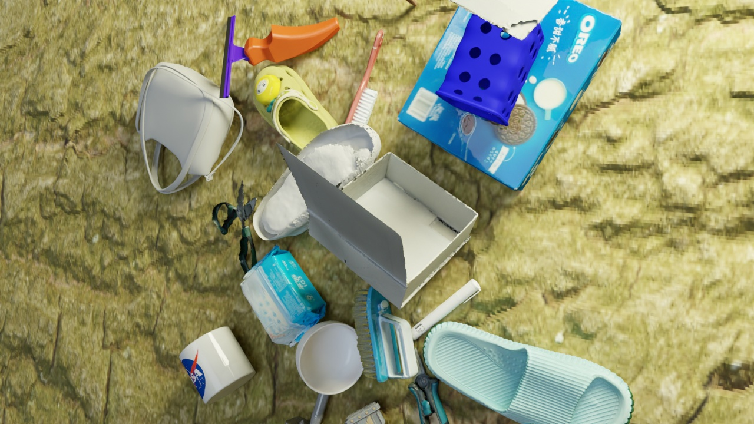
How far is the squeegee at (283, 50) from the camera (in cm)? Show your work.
Edge pixels: (219, 88), (338, 23)
Actual span across the line of sight: about 21.2 cm
Apparent span = sqrt((338 - 219)^2 + (88 - 23)^2) = 136 px
Focal length: about 540 px
Distance = focal length * actual span / apparent span = 540 * 21.2 / 136 = 84.2 cm
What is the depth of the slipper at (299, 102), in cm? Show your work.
Edge pixels: (260, 70), (314, 137)
Actual span across the line of sight: about 13.5 cm
Apparent span = sqrt((314 - 260)^2 + (137 - 70)^2) = 86 px
Distance = focal length * actual span / apparent span = 540 * 13.5 / 86 = 84.8 cm
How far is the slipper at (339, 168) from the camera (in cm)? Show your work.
Edge pixels: (369, 126), (259, 237)
Actual span across the line of sight: about 23.7 cm
Apparent span = sqrt((369 - 259)^2 + (237 - 126)^2) = 156 px
Distance = focal length * actual span / apparent span = 540 * 23.7 / 156 = 82.0 cm
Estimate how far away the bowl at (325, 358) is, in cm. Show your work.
Edge pixels: (329, 321), (329, 395)
Actual span across the line of sight: about 11.1 cm
Apparent span = 395 - 321 = 74 px
Distance = focal length * actual span / apparent span = 540 * 11.1 / 74 = 81.0 cm
